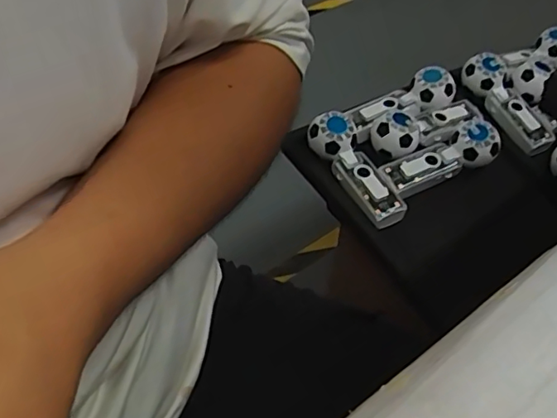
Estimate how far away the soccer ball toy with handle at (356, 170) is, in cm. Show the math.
Edges: (317, 116), (400, 220)
Real span ≈ 16.8 cm
Apparent span = √((400 − 317)² + (220 − 116)²) = 133 px
Focal length ≈ 570 px
Distance from the camera = focal length × real span / apparent span = 570 × 16.8 / 133 = 72.0 cm
